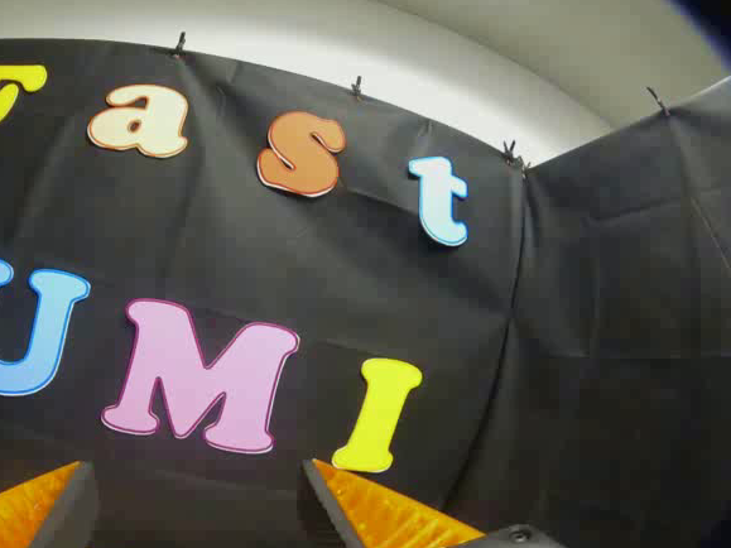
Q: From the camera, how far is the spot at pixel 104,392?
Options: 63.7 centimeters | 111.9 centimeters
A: 63.7 centimeters
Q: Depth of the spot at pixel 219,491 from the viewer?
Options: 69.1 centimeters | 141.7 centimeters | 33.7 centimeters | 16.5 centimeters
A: 69.1 centimeters
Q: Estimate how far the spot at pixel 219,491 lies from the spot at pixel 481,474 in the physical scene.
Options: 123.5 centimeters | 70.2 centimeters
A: 70.2 centimeters
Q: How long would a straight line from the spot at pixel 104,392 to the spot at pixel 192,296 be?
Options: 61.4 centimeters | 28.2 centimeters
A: 28.2 centimeters
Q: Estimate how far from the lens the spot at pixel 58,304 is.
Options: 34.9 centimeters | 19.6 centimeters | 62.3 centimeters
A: 62.3 centimeters
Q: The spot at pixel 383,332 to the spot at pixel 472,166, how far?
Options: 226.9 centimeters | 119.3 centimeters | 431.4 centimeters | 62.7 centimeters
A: 62.7 centimeters
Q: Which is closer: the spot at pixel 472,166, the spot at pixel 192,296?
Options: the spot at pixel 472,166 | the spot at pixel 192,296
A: the spot at pixel 192,296
